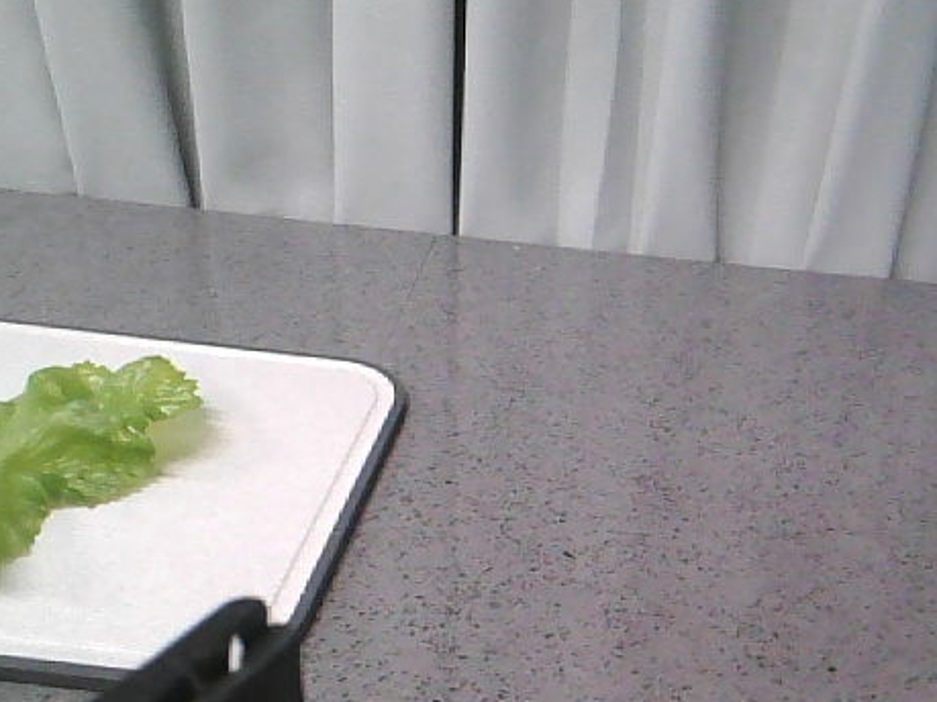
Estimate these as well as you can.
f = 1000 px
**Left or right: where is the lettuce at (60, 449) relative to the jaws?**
left

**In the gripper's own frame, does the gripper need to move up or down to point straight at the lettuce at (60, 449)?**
down

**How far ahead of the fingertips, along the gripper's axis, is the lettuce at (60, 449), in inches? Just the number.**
12.8

